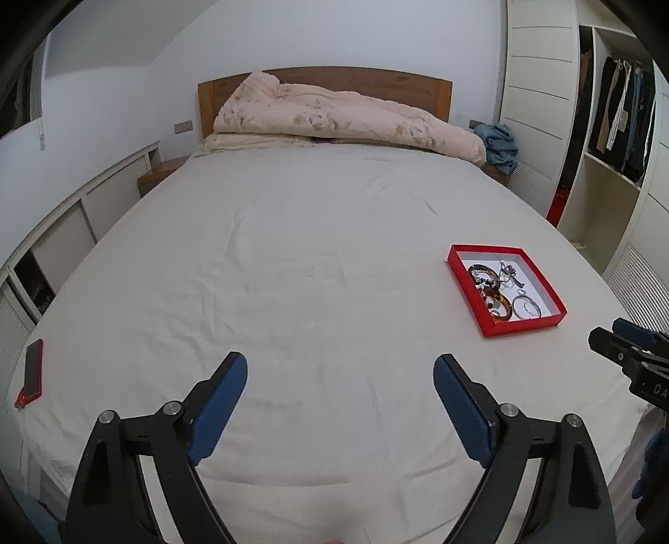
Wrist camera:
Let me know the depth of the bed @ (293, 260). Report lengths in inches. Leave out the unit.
19.5

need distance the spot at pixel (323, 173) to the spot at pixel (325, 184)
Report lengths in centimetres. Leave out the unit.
13.1

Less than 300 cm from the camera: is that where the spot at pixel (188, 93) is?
Yes.

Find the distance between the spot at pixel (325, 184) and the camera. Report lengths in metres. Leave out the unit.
0.806

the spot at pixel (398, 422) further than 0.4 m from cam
No.

